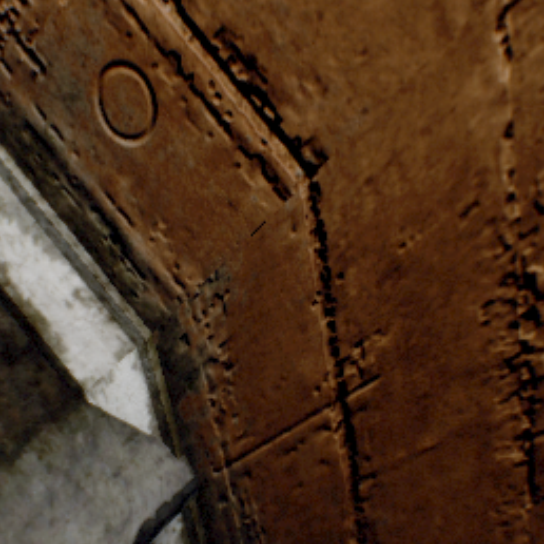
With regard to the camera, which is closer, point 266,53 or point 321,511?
point 266,53

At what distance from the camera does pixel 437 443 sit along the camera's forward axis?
0.96 metres

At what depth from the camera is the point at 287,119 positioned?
0.90 metres

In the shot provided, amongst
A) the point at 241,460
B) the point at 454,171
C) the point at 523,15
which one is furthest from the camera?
the point at 241,460

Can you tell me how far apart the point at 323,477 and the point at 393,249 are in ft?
1.40

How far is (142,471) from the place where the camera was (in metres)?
1.19

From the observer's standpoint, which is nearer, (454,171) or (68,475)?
(454,171)

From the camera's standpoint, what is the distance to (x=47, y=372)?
3.96ft

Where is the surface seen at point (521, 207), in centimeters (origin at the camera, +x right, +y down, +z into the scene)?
(28, -7, 79)

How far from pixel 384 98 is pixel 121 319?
610mm

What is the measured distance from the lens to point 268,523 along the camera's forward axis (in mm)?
1208

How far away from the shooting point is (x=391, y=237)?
0.88 m

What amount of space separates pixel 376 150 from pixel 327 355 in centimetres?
31

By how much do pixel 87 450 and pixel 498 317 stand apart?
718mm

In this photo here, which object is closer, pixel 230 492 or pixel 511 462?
pixel 511 462

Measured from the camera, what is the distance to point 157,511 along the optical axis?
117 centimetres

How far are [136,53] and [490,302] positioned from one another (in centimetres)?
60

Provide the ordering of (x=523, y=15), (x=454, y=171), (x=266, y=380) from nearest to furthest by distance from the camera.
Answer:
(x=523, y=15) < (x=454, y=171) < (x=266, y=380)

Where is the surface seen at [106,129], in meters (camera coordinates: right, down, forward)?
(-0.26, -0.22, 1.07)

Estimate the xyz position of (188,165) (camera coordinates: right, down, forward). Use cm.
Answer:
(-13, -15, 101)

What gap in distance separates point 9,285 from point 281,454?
578mm

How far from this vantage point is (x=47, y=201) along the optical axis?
1.20 m

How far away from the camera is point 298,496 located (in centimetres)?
114
